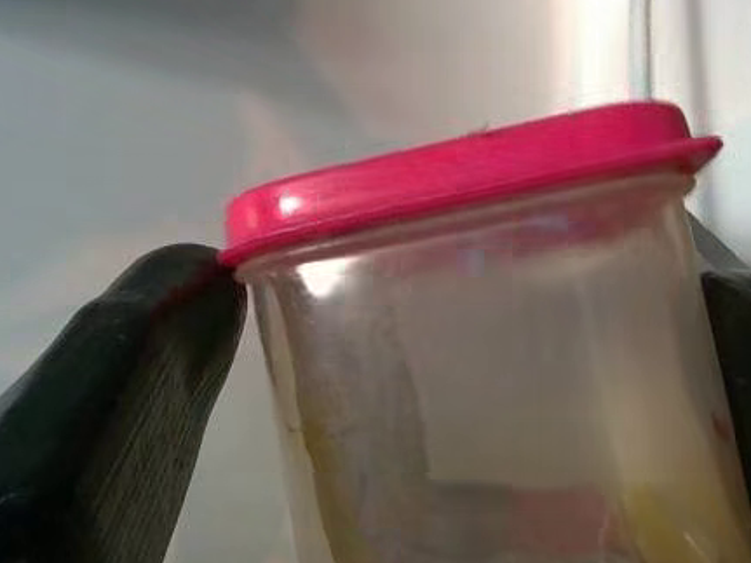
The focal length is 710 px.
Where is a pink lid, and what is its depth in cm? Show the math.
Pixel: (615, 142)
Endpoints: (227, 223), (689, 131)
Size in pixels = √((689 − 227)² + (223 − 131)²) = 471 px
Actual size ≈ 5.3 cm
Distance = focal length × actual size / size in pixels = 710 × 5.3 / 471 = 8.0 cm
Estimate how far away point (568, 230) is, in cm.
8.2
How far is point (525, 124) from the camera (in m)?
0.077
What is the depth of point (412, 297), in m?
0.084
